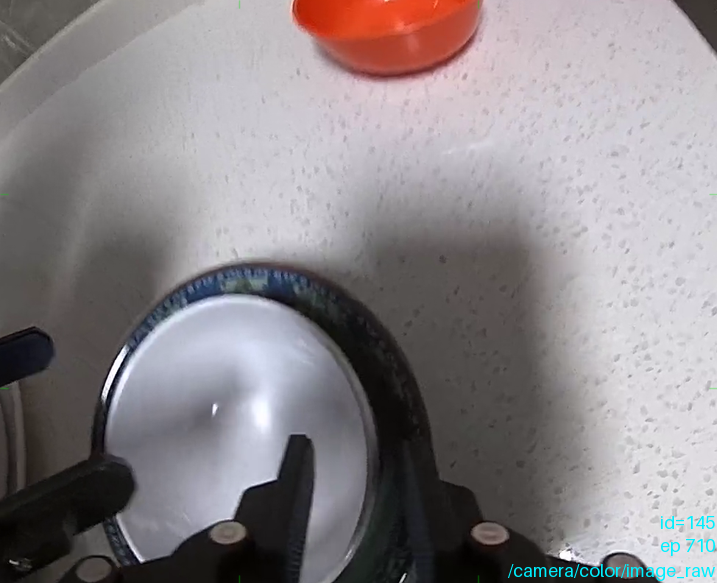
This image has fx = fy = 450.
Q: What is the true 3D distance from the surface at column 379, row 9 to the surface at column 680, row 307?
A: 26.0 centimeters
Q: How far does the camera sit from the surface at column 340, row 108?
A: 25.2 centimeters
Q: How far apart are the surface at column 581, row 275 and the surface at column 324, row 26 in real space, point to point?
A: 20.6 centimeters
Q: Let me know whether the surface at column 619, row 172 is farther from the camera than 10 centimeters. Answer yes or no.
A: yes
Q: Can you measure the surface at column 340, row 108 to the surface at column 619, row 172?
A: 15.9 centimeters
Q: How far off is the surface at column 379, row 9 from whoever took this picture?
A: 26.9 centimeters
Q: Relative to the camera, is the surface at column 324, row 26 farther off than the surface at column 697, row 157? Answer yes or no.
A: yes
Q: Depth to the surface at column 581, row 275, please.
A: 18.0 centimeters
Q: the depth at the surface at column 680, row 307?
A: 16.1 centimeters
